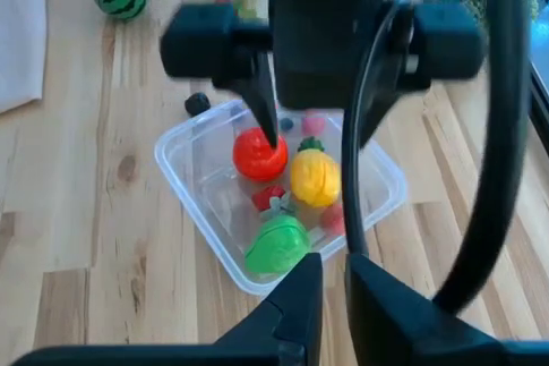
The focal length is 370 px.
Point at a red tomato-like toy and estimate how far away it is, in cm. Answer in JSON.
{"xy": [259, 162], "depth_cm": 34.6}
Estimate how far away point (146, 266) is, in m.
0.33
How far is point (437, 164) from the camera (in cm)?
41.2
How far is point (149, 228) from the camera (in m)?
0.35
